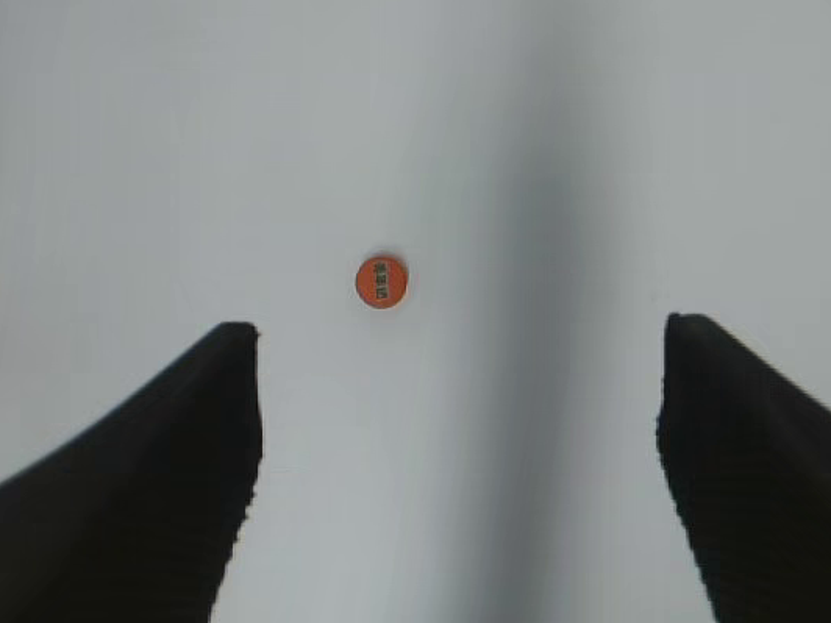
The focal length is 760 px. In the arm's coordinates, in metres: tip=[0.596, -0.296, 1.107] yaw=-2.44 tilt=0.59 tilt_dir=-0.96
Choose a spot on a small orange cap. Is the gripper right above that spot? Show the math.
Small orange cap: pixel (381, 280)
Where the gripper would land: (423, 352)
Offset right in the image ~ -0.023 m
Offset up in the image ~ 0.041 m
Image right, in the arm's axes = (cos(yaw), sin(yaw)) = (cos(-2.44), sin(-2.44)) = (-0.764, -0.645)
Image up, in the arm's axes = (-sin(yaw), cos(yaw)) = (0.645, -0.764)
Move = offset right * image right + offset up * image up = -0.023 * (-0.764, -0.645) + 0.041 * (0.645, -0.764) = (0.044, -0.016) m
Target = tip + move = (0.596, -0.296) + (0.044, -0.016) = (0.640, -0.312) m
Distance to move = sqrt(0.044**2 + (-0.016)**2) = 0.047 m
Lined up (within 0.02 m)? 0.047 >= 0.02, so no
